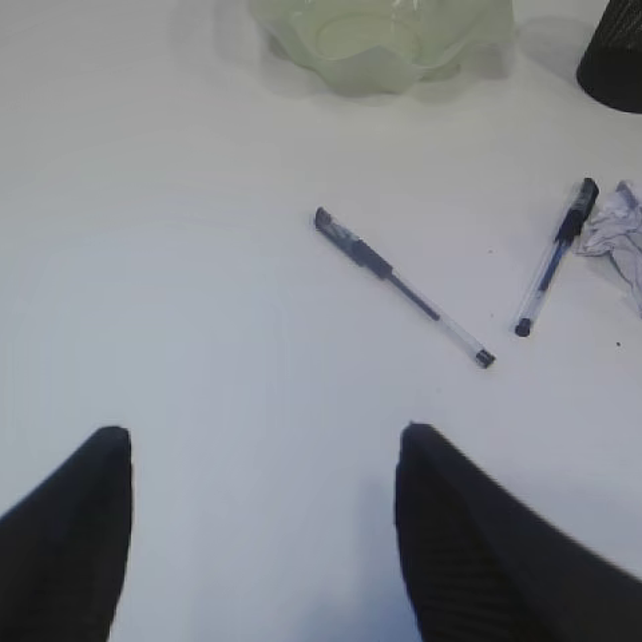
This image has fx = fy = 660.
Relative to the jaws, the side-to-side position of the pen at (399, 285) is 0.089 m to the right.
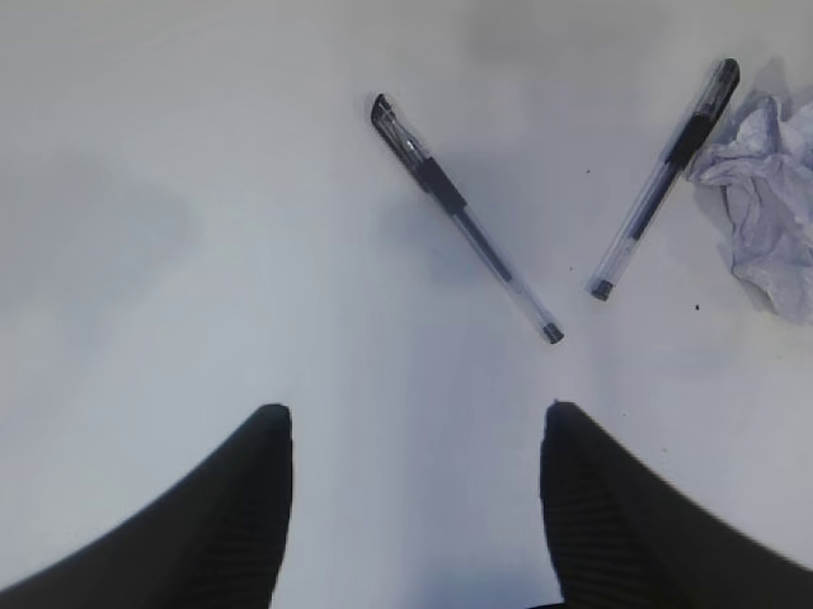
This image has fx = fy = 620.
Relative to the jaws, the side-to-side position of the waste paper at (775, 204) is 0.176 m to the right.
